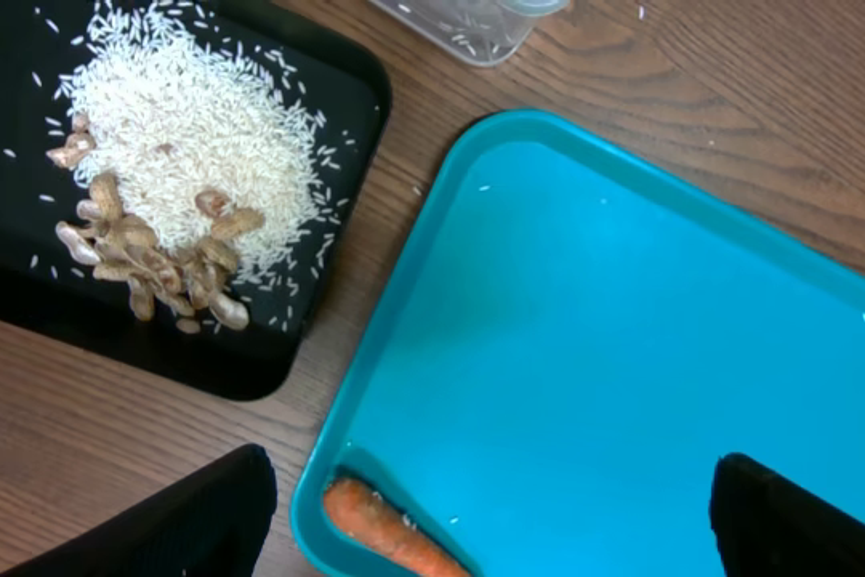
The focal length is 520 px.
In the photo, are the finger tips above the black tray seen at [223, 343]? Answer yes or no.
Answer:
No.
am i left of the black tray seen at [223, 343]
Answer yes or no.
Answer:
No
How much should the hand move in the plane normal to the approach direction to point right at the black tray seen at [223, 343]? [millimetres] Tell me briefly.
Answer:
Shift 154 millimetres to the left and 84 millimetres down.
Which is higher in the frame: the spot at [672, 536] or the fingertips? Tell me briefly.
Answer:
In the frame, the fingertips appear higher than the spot at [672, 536].
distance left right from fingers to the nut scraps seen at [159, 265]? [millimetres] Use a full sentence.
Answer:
Lining my fingers up with the nut scraps seen at [159, 265] takes a sideways move of 179 millimetres to the left.
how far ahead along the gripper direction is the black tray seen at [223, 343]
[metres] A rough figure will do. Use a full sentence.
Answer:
In the gripper's forward direction, the gap from the tips to the black tray seen at [223, 343] measures 0.18 metres.
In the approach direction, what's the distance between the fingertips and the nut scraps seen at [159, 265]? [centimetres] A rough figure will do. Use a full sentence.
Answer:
In the pointing direction, the distance still to close between the jaws and the nut scraps seen at [159, 265] is 18 centimetres.
